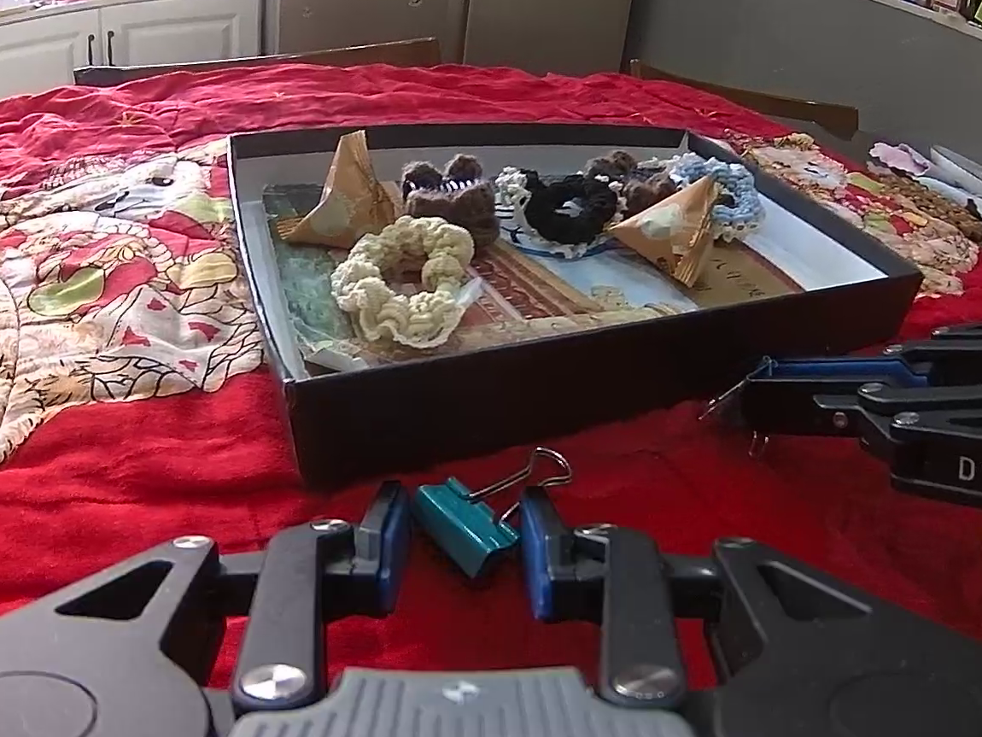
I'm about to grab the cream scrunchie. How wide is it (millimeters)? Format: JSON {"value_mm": 49}
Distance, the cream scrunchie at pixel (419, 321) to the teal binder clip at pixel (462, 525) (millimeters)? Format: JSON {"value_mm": 89}
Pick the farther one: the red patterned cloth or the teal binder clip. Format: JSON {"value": "red patterned cloth"}
